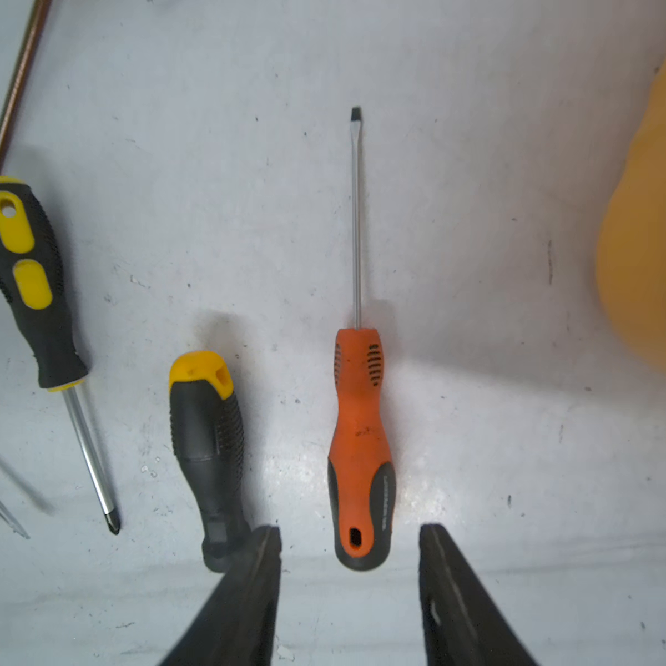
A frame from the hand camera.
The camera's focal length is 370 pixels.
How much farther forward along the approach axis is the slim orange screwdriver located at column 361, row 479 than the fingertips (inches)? Around 1.3 inches forward.
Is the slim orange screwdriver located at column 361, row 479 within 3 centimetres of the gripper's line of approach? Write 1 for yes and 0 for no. 1
